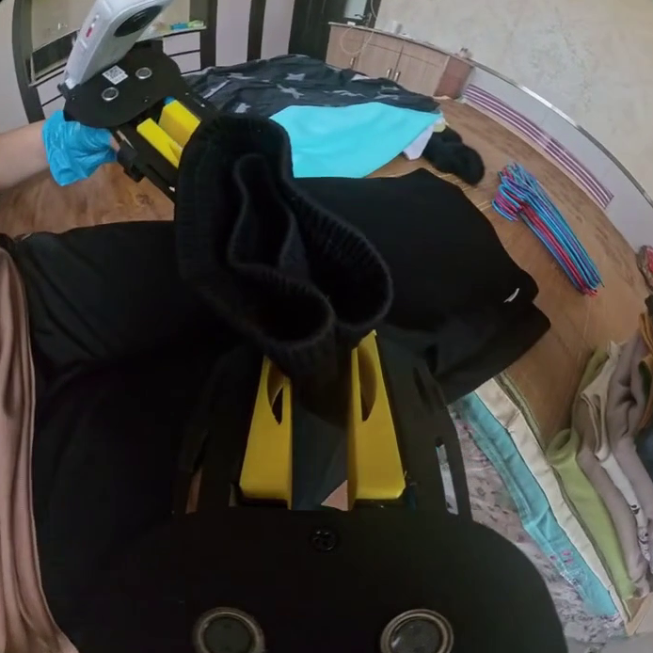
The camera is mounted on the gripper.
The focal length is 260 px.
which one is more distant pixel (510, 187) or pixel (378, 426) pixel (510, 187)
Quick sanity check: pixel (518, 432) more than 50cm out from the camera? no
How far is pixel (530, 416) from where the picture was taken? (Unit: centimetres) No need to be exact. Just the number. 30
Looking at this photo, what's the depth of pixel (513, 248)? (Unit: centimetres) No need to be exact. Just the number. 49
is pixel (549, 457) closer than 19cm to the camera no
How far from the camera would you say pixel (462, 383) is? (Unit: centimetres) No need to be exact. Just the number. 29
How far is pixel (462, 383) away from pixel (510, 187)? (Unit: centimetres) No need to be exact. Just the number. 54
